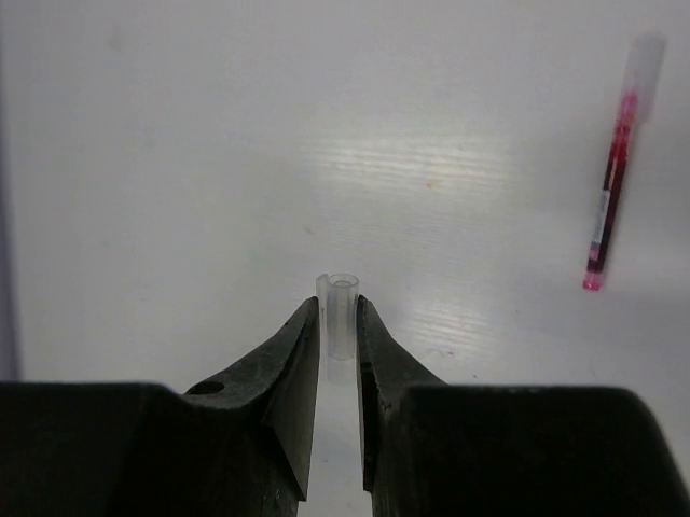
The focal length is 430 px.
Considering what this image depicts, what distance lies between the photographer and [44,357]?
58.3 centimetres

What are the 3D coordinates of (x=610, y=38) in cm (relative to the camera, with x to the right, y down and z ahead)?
(14.4, -12.3, 23.5)

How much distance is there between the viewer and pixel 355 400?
0.347m

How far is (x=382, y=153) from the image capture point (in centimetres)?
30.9

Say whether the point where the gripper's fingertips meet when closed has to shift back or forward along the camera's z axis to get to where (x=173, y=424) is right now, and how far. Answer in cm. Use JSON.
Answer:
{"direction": "back", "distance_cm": 11.3}

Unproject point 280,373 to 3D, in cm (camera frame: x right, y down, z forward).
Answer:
(-1.4, 2.3, 8.4)

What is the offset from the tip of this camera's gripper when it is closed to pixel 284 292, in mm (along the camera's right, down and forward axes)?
(-55, 13, 219)

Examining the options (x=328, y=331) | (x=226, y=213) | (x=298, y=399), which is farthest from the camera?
(x=226, y=213)

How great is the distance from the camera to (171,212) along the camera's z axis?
0.422 m

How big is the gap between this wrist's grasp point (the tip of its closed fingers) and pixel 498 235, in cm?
16.6

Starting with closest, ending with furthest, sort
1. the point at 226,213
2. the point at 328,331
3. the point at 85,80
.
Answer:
the point at 328,331, the point at 226,213, the point at 85,80

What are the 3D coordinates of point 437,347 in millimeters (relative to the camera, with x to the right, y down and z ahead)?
(61, 66, 308)

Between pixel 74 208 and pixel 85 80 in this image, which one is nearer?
pixel 85 80

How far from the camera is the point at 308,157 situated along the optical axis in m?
0.339

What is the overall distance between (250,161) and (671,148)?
29.8cm

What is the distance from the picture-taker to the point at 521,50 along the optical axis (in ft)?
0.844

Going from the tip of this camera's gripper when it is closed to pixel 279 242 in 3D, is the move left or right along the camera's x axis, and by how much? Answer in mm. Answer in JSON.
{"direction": "left", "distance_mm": 58}

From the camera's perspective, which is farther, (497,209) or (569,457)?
(497,209)

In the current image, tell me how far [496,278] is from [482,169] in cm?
7.3

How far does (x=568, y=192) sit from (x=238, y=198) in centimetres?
26.4

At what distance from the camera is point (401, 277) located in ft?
1.031

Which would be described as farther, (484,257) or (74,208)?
(74,208)

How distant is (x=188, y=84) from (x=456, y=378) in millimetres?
347

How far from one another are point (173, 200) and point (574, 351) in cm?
37.3

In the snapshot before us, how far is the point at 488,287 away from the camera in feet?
0.935

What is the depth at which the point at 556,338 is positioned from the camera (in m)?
0.269

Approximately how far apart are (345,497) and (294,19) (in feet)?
1.305
